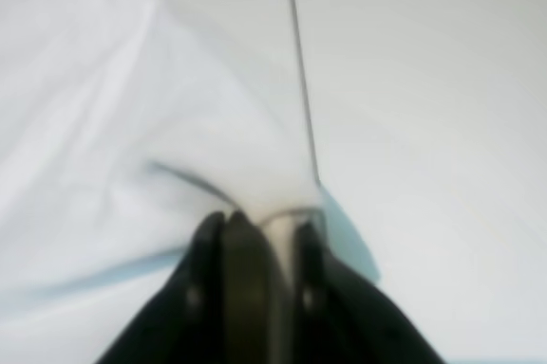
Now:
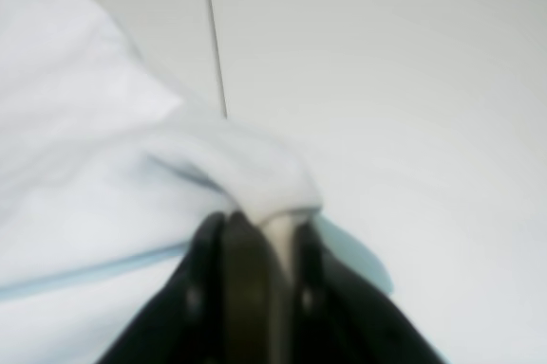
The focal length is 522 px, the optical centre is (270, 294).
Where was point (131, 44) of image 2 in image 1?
[200, 21]
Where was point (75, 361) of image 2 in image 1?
out of view
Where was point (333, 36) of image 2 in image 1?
[447, 18]
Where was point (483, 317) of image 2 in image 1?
out of view
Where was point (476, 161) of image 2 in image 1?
out of view
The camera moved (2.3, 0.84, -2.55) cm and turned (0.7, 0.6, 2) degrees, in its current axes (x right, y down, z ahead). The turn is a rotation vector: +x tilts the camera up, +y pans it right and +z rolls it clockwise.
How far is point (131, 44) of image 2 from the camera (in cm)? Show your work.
Same point in image 1: (200, 21)
Lens distortion: small
Without the rotation = (200, 21) rotated by (-0.7, -0.6, -2) degrees = (186, 31)
Shift in x = 186 - 131 = 55 px
Pixels from centre = 186 - 270 = -84 px
Depth = (focal length × move right - pixels from centre × move ahead) / shift = (522 × 2.3 - (-84) × (-2.55)) / 55 = (1200.6 - 214.2) / 55 = 986.4 / 55 = 17.9 cm
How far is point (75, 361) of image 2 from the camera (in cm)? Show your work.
Same point in image 1: out of view, so can't triangulate
Depth ≈ 16.1 cm
